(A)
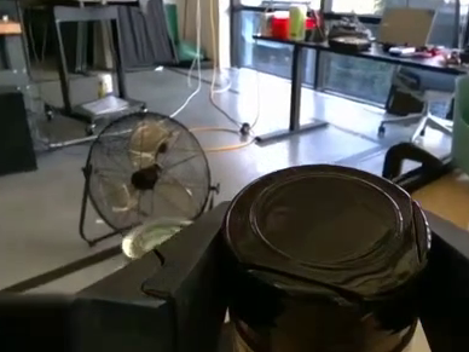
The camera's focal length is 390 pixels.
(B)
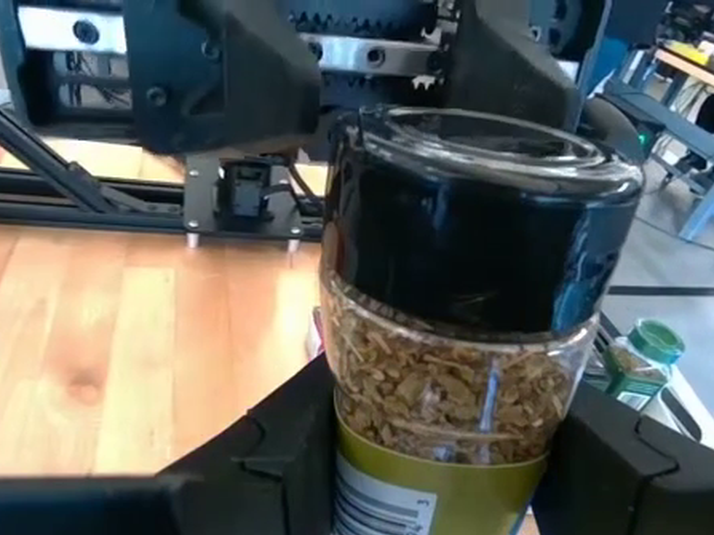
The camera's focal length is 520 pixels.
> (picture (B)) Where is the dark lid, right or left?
right
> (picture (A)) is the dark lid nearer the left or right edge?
right
